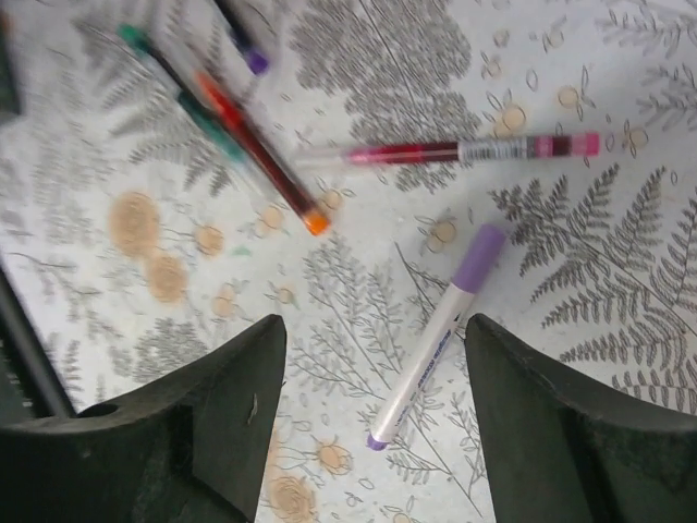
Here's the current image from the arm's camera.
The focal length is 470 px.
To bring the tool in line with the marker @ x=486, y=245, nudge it right.
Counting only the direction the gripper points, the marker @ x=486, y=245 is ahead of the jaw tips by 64 mm.
